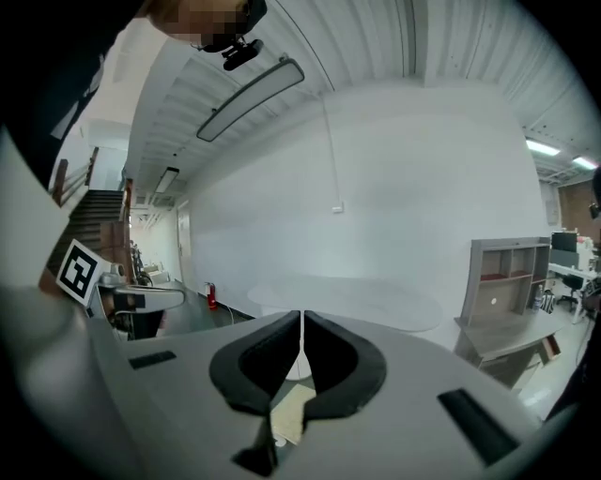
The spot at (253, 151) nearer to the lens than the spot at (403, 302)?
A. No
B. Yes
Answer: A
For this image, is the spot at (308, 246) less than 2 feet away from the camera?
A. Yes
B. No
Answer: B
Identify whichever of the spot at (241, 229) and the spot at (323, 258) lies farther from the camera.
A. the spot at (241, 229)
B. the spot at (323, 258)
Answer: A
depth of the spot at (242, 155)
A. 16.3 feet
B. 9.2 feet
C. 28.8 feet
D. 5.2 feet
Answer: D
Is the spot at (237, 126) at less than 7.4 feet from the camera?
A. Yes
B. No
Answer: A
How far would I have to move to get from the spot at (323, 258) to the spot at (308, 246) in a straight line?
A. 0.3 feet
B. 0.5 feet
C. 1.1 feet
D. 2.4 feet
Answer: B
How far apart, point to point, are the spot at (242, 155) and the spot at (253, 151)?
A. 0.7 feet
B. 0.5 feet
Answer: A
